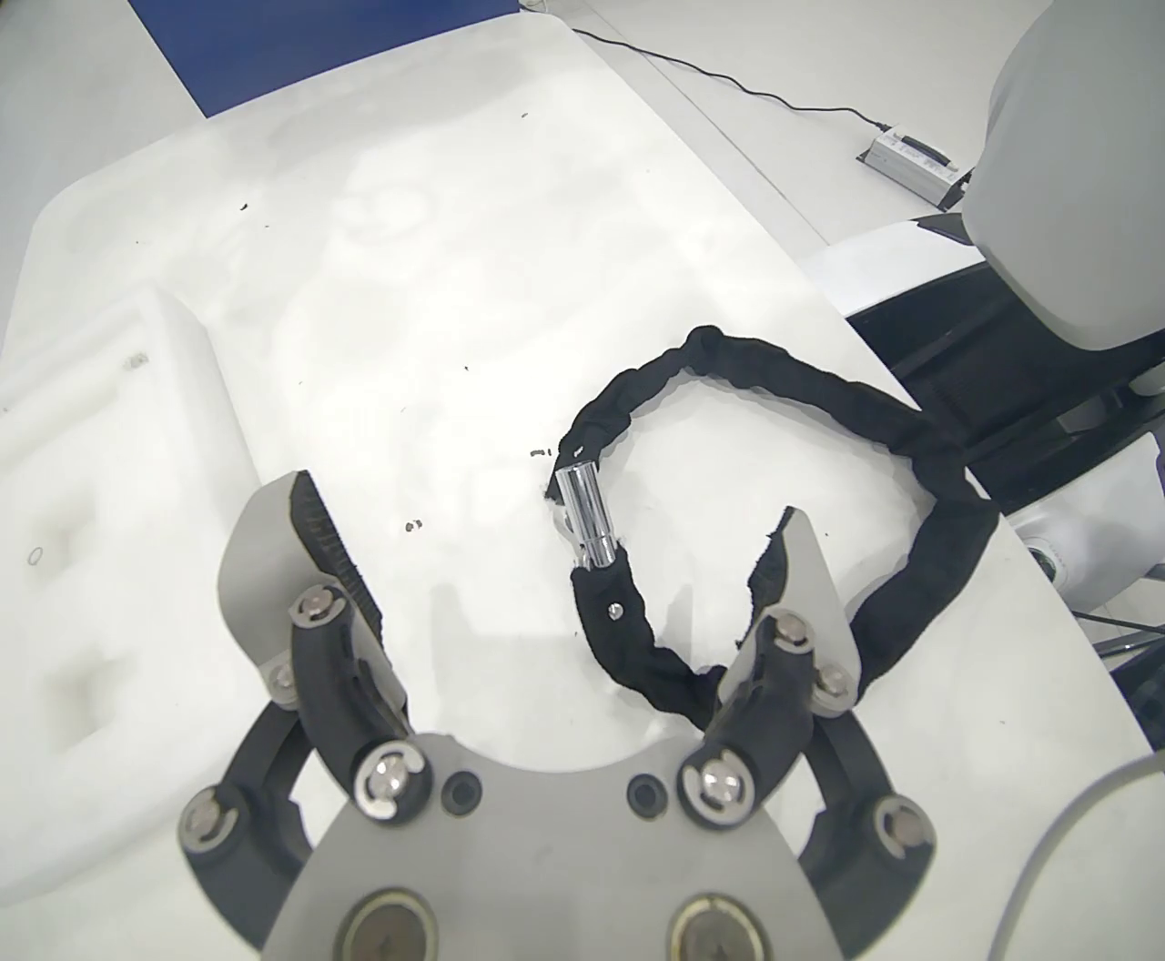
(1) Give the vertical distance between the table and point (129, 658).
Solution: It's 3.0 cm up.
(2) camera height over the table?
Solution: It's 22.1 cm up.
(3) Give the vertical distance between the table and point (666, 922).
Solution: Its height is 15.9 cm.
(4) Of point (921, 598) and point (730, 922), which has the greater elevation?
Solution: Point (730, 922) is higher.
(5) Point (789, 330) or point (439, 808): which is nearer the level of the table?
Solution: Point (789, 330) is lower.
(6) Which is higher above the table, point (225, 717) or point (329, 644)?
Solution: Point (329, 644) is higher.
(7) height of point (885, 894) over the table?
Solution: Its height is 14.7 cm.
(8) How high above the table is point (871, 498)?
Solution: It's 0.0 cm up.
